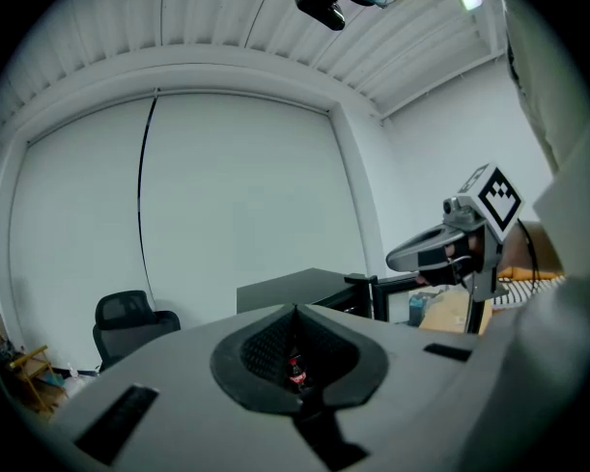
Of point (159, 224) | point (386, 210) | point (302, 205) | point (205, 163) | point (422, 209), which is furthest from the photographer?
point (422, 209)

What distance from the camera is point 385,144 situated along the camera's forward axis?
1682 mm

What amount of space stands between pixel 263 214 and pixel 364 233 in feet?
3.395

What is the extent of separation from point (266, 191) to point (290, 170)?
0.299 metres

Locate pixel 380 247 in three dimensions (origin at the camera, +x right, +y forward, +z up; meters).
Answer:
(0.829, 1.288, -0.115)

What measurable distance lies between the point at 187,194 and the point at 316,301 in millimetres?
947

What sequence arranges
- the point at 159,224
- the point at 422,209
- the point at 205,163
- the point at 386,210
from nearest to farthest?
the point at 159,224, the point at 205,163, the point at 386,210, the point at 422,209

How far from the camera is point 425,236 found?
0.578 feet

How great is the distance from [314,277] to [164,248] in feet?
2.820

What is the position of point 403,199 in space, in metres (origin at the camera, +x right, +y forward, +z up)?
(1.443, 1.649, 0.482)

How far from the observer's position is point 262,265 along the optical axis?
95.1 cm

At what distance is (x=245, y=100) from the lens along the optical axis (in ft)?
3.288

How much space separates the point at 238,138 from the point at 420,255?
126.8 centimetres

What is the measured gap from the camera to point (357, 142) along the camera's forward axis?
130.7cm

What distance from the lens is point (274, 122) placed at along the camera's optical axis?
3.656 ft

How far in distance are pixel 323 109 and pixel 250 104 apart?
0.909 metres

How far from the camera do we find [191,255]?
762mm

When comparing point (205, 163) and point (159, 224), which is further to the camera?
point (205, 163)

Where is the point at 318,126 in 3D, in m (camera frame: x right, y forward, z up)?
(0.257, 1.362, 1.202)

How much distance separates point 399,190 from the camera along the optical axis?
1630 millimetres

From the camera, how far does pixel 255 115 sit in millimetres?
1033

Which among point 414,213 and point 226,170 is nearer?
point 226,170

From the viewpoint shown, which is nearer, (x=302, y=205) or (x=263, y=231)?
(x=263, y=231)
